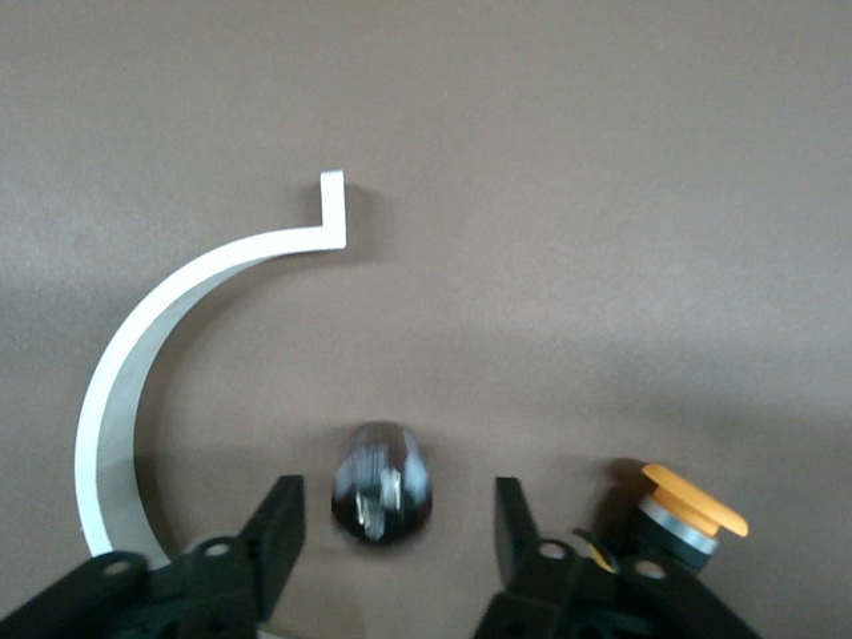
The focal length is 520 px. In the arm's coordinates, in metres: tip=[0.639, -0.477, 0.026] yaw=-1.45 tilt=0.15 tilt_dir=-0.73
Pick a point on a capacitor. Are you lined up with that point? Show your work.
Capacitor: at (382, 483)
Where the gripper would land: (397, 520)
Error right in the picture ≈ -0.005 m
Error up in the picture ≈ 0.017 m
Picture right, in the arm's axes = (cos(yaw), sin(yaw)) = (cos(-1.45), sin(-1.45)) = (0.121, -0.993)
Picture up, in the arm's axes = (-sin(yaw), cos(yaw)) = (0.993, 0.121)
Move = error right × picture right + error up × picture up = -0.005 × (0.121, -0.993) + 0.017 × (0.993, 0.121) = (0.016, 0.007) m
New position = tip + move = (0.639, -0.477) + (0.016, 0.007) = (0.655, -0.470) m
Distance to move = √(0.016² + 0.007²) = 0.017 m
Lined up (within 0.02 m)? 0.017 < 0.02, so yes
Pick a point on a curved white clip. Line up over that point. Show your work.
Curved white clip: at (140, 361)
Where the gripper would land: (397, 520)
Error right in the picture ≈ -0.083 m
Error up in the picture ≈ 0.051 m
Picture right, in the arm's axes = (cos(yaw), sin(yaw)) = (cos(-1.45), sin(-1.45)) = (0.121, -0.993)
Picture up, in the arm's axes = (-sin(yaw), cos(yaw)) = (0.993, 0.121)
Move = error right × picture right + error up × picture up = -0.083 × (0.121, -0.993) + 0.051 × (0.993, 0.121) = (0.041, 0.089) m
New position = tip + move = (0.639, -0.477) + (0.041, 0.089) = (0.680, -0.388) m
Distance to move = √(0.041² + 0.089²) = 0.098 m
Lined up already (within 0.02 m)? 0.098 ≥ 0.02, so no
